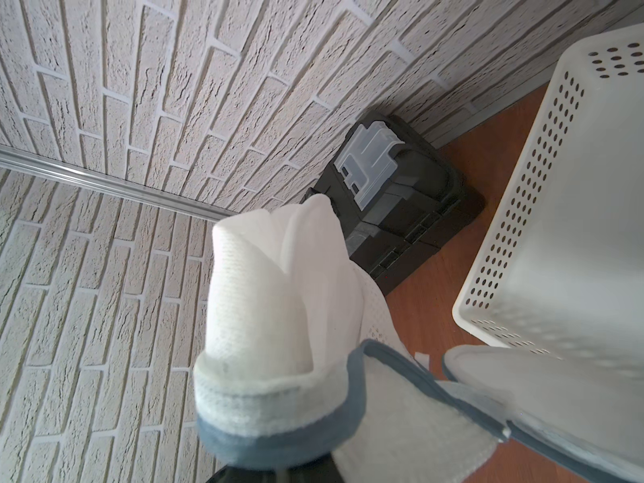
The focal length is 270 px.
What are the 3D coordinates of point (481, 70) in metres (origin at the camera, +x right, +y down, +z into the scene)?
(0.249, -0.254, 0.469)

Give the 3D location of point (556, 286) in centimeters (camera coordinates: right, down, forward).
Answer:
(28.8, 5.2, 38.7)

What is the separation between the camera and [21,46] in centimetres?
35.1

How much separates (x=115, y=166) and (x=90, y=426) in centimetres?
55.1

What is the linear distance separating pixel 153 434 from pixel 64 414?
0.602 ft

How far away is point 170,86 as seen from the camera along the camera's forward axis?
17.28 inches

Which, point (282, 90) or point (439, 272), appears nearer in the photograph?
point (282, 90)

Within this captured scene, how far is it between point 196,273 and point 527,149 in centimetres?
74.6

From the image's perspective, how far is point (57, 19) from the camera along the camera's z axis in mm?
327

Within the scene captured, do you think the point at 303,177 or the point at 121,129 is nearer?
the point at 121,129

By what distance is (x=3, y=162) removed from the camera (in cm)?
53.0

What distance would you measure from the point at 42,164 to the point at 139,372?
531 millimetres

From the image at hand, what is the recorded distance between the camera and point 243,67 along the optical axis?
16.70 inches

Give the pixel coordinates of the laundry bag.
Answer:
(274, 313)

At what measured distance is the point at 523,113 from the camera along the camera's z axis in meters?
0.464

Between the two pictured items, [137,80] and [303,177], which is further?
[303,177]

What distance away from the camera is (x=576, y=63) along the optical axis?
36.7 centimetres

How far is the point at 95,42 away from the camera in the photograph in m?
0.361

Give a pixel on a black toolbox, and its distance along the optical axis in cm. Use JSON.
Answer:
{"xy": [391, 188], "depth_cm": 40.0}
